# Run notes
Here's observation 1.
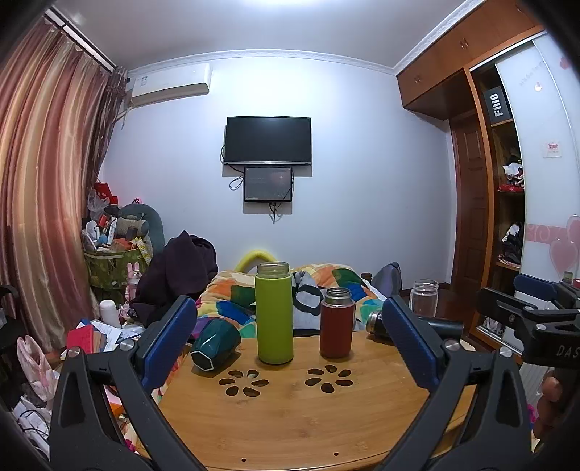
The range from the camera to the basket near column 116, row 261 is 4.2 feet.
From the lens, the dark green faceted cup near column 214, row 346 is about 1.0 feet away.
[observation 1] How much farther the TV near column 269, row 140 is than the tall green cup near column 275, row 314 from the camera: 4.6 feet.
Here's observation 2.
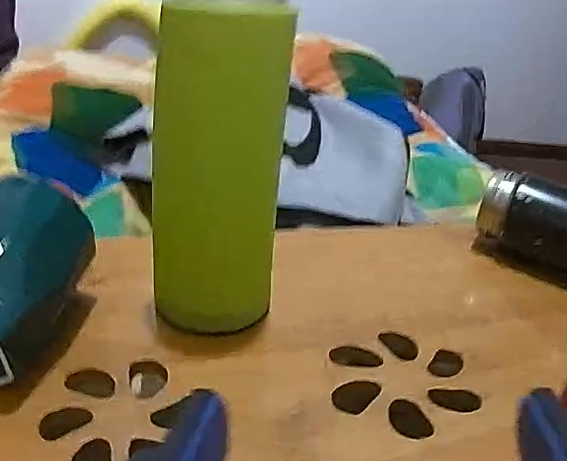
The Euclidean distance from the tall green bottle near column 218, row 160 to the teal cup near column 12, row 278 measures 0.3 feet.
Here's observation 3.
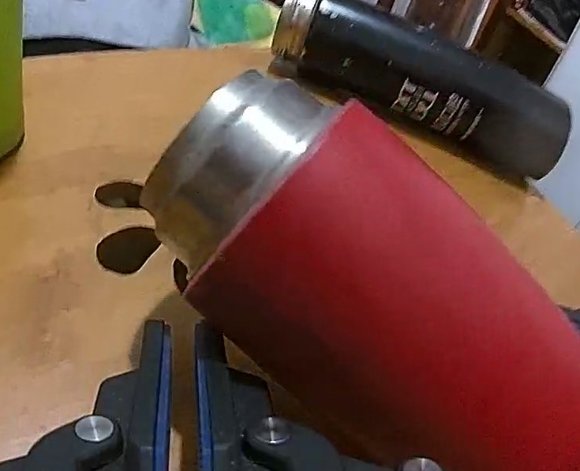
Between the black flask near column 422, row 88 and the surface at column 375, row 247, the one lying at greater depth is the black flask near column 422, row 88.
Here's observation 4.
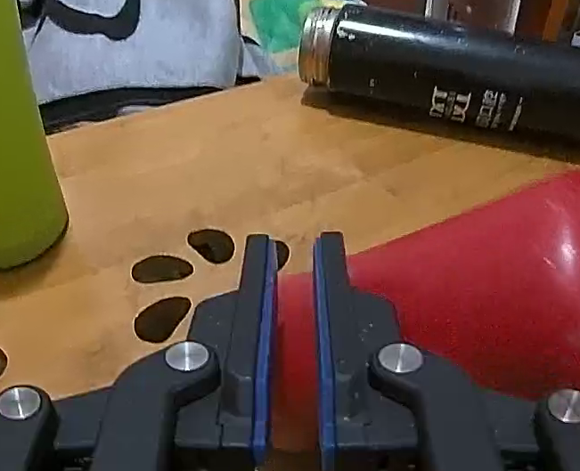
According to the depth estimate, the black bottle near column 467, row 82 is 1.0 feet from the camera.
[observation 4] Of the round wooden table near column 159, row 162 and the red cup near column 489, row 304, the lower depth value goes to the red cup.
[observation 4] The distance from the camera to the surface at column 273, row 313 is 0.3 feet.
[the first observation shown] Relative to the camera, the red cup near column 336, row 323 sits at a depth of 1.2 feet.
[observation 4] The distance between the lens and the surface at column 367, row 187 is 1.0 feet.
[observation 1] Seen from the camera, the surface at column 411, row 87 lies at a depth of 5.5 feet.
